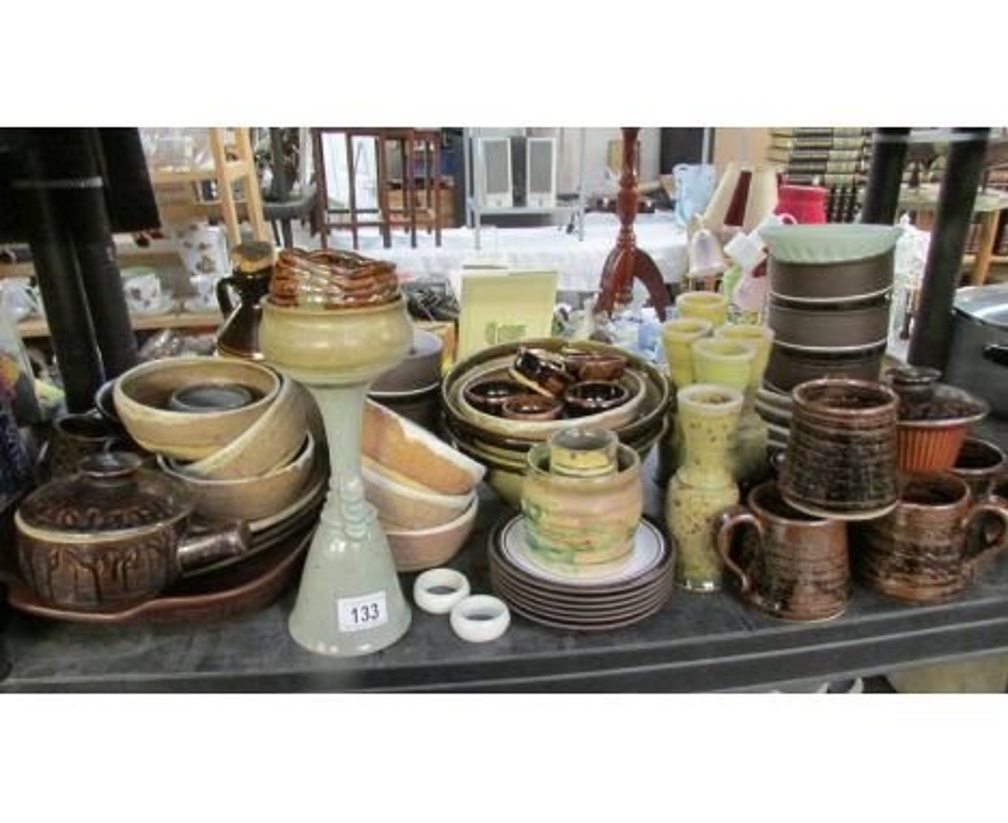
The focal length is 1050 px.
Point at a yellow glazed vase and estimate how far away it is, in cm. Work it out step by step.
Location: (703, 481)
Endpoints: (692, 589), (711, 384)
Size in the image = sqrt((711 - 692)^2 + (589 - 384)^2) = 206 px
True size: about 19.0 cm
Depth = focal length * true size / size in the image = 1050 * 19.0 / 206 = 96.8 cm
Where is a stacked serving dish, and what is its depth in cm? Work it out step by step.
Location: (528, 434)
Endpoints: (444, 423), (670, 395)
Size in the image = sqrt((670 - 444)^2 + (423 - 395)^2) = 228 px
True size: about 22.5 cm
Depth = focal length * true size / size in the image = 1050 * 22.5 / 228 = 103.6 cm
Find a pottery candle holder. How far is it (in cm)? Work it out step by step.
Location: (350, 522)
Endpoints: (332, 311), (354, 651)
Size in the image = sqrt((354 - 332)^2 + (651 - 311)^2) = 341 px
True size: about 29.4 cm
Depth = focal length * true size / size in the image = 1050 * 29.4 / 341 = 90.5 cm
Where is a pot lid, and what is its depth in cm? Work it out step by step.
Location: (106, 498)
Endpoints: (18, 511), (186, 492)
Size in the image = sqrt((186 - 18)^2 + (511 - 492)^2) = 169 px
True size: about 14.0 cm
Depth = focal length * true size / size in the image = 1050 * 14.0 / 169 = 87.0 cm
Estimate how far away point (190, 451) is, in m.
0.93
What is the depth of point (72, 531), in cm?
84.8
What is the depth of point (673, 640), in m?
0.92
